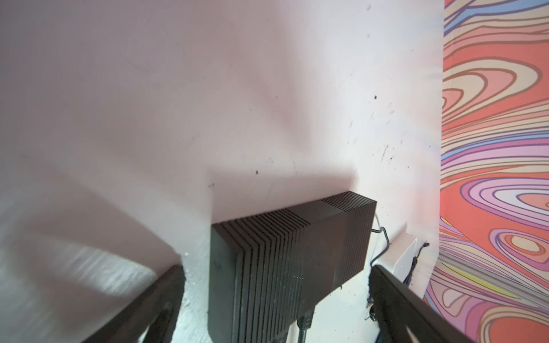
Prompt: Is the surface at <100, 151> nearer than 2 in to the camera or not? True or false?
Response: False

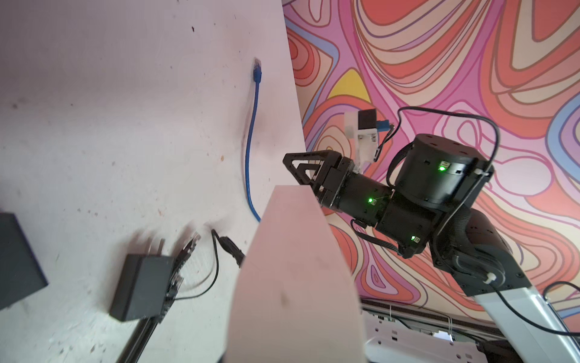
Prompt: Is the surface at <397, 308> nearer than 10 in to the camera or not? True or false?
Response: False

